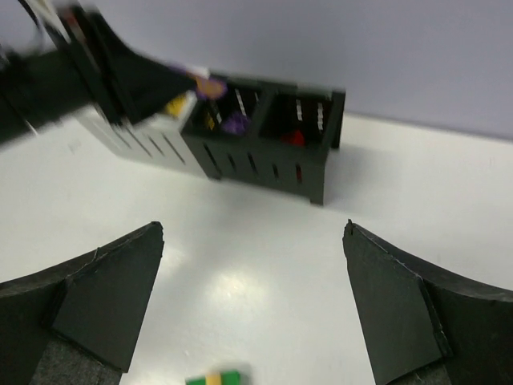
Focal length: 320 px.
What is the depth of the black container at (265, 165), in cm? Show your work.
Physical span ≈ 18.5 cm
Edge pixels: (191, 113), (330, 148)
Span in the image = √((330 - 191)² + (148 - 113)²) = 143 px
Distance from the camera = focal length × physical span / span in the image = 320 × 18.5 / 143 = 41.4 cm
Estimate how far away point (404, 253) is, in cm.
10.4
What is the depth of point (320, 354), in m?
0.385
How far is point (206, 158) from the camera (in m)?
0.440
